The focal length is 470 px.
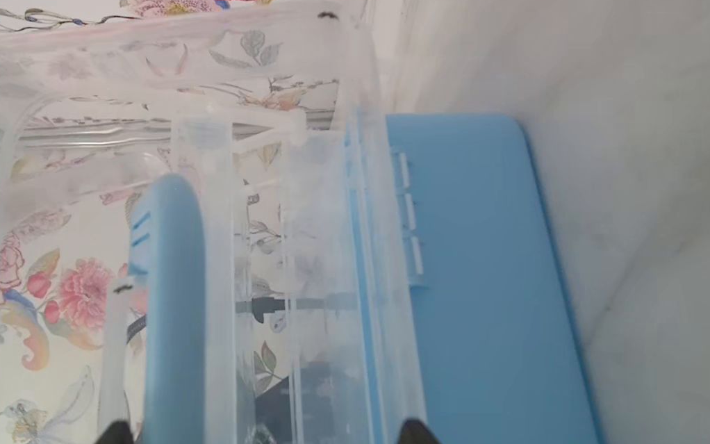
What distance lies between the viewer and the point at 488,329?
17.7 cm

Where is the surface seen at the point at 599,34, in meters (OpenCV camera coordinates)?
(0.079, -0.060, 0.173)

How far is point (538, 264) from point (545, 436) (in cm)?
5.4

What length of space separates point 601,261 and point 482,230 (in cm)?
3.8

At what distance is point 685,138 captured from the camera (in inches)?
5.73

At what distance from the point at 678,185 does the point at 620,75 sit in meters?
0.04

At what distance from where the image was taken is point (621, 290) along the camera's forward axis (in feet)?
0.58

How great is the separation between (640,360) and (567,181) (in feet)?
0.20

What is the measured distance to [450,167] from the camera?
193mm

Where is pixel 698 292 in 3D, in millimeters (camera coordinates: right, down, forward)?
(88, 17, 147)

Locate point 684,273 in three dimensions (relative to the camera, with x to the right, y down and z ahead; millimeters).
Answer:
(88, 12, 152)

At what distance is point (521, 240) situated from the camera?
192 millimetres

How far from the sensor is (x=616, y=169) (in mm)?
171

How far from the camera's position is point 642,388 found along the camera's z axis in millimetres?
171

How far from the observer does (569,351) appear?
0.603 ft

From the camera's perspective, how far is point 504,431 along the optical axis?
16.8cm
